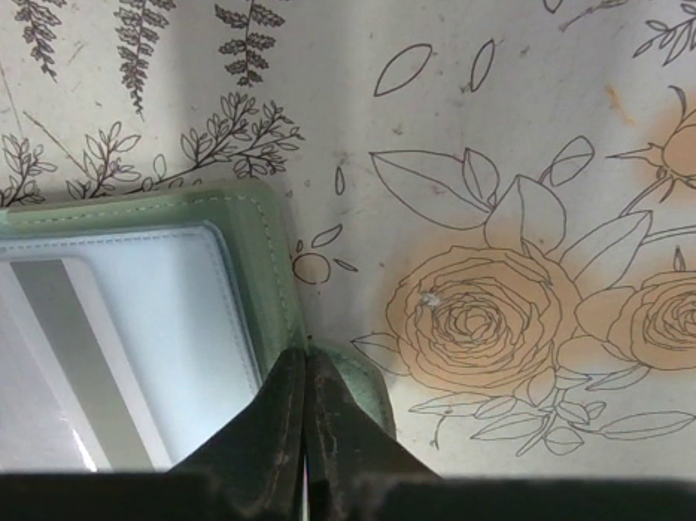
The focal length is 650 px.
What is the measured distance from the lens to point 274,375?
12.4 cm

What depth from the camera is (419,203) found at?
0.128 metres

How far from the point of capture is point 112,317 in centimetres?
14.3

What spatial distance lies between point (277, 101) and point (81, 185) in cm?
4.8

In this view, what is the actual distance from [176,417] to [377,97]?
9.4cm

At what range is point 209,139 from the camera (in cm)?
12.5

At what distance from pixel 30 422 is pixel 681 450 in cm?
16.4

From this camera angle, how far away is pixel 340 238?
0.134m

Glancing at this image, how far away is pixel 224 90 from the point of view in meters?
0.120

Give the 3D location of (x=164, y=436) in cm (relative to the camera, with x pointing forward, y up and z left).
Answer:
(16.3, -4.6, 4.8)

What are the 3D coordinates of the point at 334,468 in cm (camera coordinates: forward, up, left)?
(8.1, -2.6, 0.2)

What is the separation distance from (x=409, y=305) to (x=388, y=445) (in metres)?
0.054

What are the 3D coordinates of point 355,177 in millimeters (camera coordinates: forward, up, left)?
(126, 16, -1)

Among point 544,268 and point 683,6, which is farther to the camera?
point 544,268

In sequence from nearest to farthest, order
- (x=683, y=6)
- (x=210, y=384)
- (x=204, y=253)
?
(x=683, y=6) < (x=204, y=253) < (x=210, y=384)

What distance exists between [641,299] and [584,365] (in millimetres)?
20

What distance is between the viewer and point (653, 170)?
0.119 metres

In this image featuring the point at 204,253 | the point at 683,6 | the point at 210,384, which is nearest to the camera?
the point at 683,6

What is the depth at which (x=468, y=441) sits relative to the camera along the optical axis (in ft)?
0.530

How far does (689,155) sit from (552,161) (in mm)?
23

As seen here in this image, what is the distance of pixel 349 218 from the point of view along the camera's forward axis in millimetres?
131

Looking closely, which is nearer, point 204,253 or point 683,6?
point 683,6

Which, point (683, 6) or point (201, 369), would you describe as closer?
point (683, 6)
